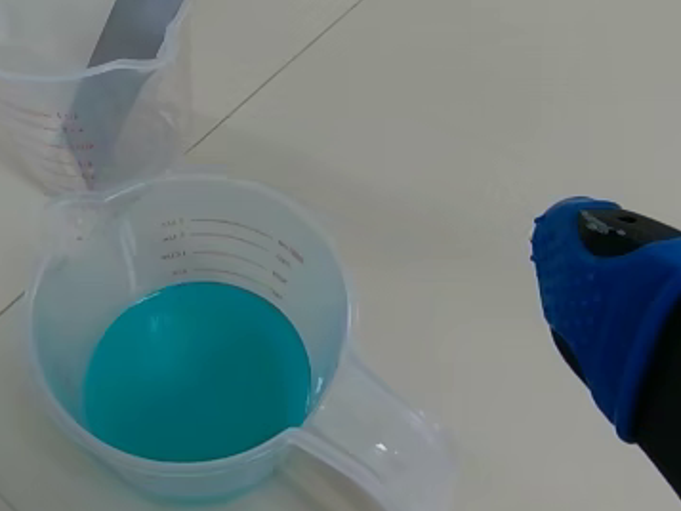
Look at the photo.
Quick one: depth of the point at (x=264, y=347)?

About 276mm

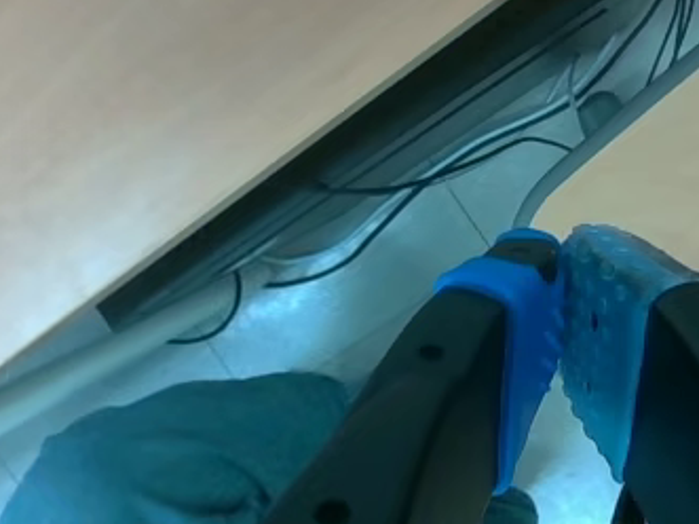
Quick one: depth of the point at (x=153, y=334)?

About 1045mm

